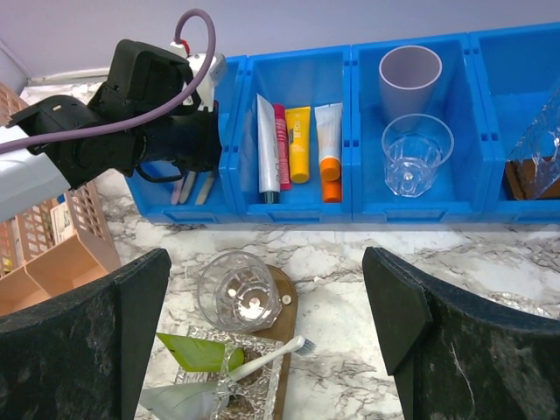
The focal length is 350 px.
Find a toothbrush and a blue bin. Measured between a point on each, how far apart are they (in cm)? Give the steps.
Toothbrush: pixel (298, 345), depth ≈ 26.9 cm
Blue bin: pixel (311, 78), depth ≈ 53.1 cm
Offset across the image ≈ 31.2 cm
Depth offset = 53.1 - 26.9 = 26.2 cm
Straight-line distance = √(offset across the image² + depth offset²) = √(31.2² + 26.2²) = 40.7 cm
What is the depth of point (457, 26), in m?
0.565
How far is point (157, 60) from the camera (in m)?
0.333
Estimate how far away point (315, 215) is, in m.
0.455
